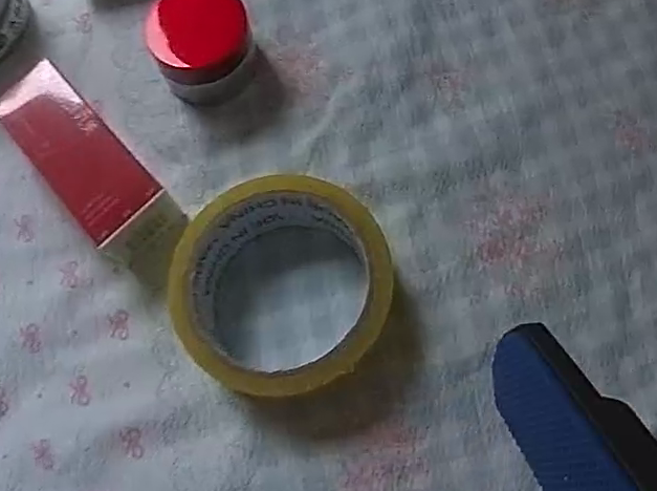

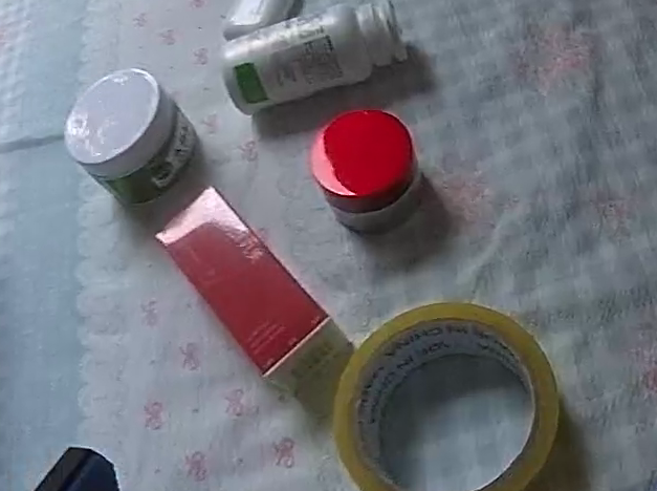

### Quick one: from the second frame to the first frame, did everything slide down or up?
Up.

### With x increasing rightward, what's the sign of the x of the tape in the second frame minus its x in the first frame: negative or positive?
Positive.

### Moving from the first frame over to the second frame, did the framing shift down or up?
Up.

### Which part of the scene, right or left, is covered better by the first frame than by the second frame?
Right.

